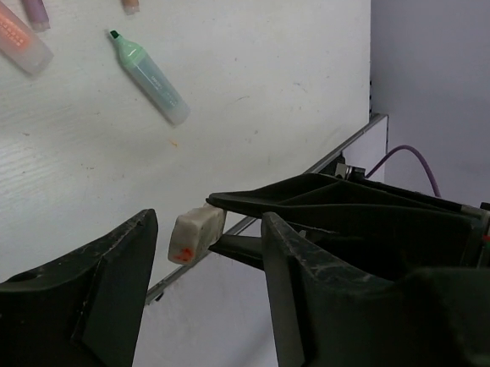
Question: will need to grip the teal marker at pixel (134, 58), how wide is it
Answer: 0.023 m

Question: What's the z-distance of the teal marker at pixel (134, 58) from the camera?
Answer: 0.281 m

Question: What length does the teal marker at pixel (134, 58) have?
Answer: 0.103 m

